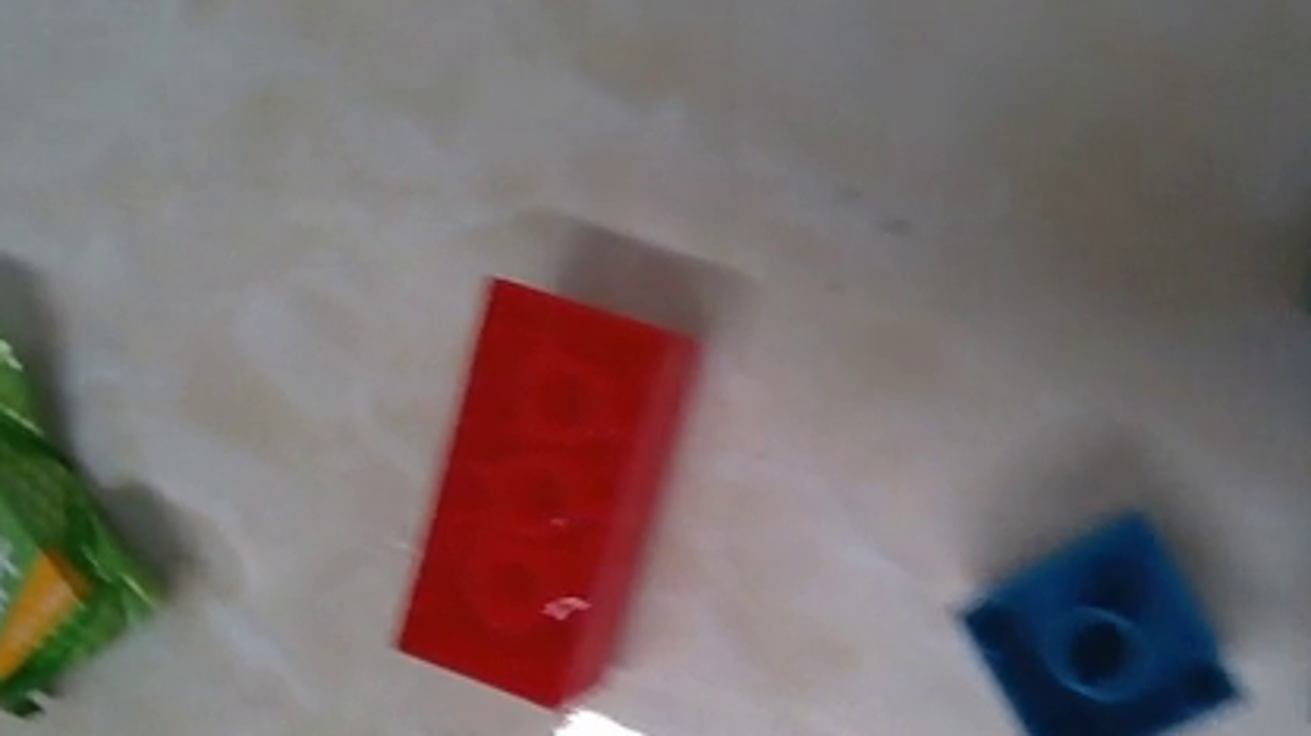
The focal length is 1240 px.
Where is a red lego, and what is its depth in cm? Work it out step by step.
Position in the image: (548, 492)
Opposite edges: (494, 688), (598, 308)
Span in pixels = √((598 - 494)² + (688 - 308)²) = 394 px
Physical span ≈ 6.4 cm
Distance from the camera = focal length · physical span / span in pixels = 1240 · 6.4 / 394 = 20.1 cm
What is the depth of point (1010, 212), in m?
0.202
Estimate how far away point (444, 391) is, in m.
0.224
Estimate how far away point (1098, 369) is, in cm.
20.1
